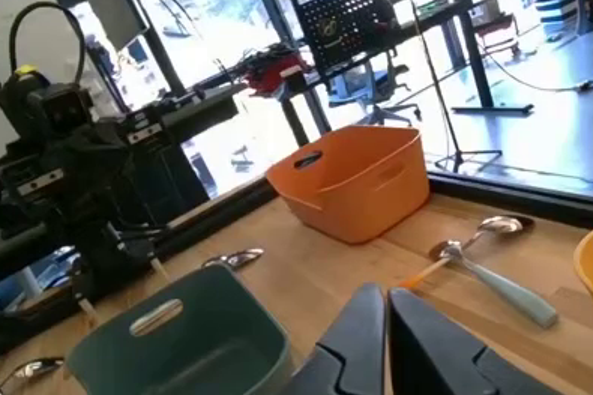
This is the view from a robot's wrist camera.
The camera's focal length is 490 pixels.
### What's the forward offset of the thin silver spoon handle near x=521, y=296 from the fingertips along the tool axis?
Close to 21.7 cm.

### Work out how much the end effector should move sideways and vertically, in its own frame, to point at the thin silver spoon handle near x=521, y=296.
To center the thin silver spoon handle near x=521, y=296 on the tool axis, the gripper moves 11.5 cm to the right and 12.0 cm down.

